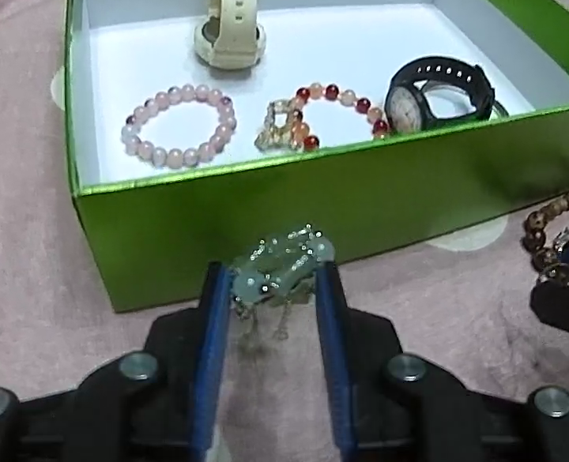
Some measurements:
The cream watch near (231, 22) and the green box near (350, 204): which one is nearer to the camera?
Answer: the green box
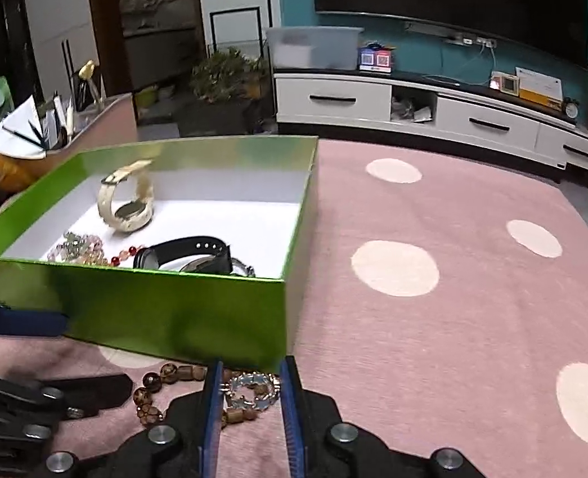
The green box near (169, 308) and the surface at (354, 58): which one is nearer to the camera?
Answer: the green box near (169, 308)
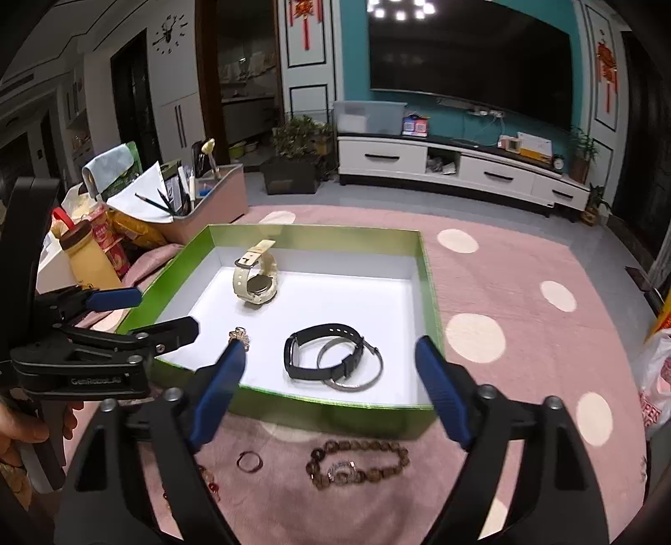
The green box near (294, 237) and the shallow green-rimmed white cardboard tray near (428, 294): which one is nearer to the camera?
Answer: the shallow green-rimmed white cardboard tray
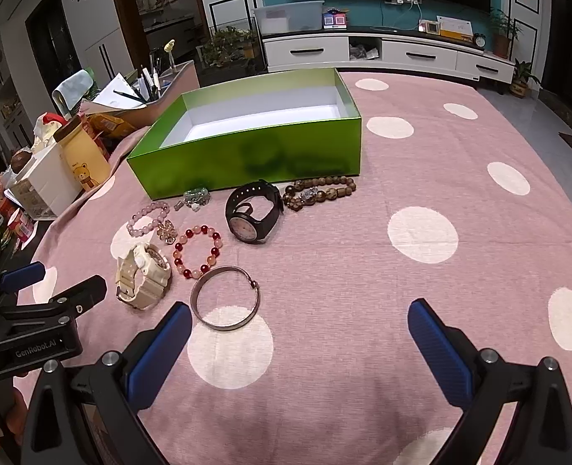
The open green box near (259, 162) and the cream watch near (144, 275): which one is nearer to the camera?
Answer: the cream watch
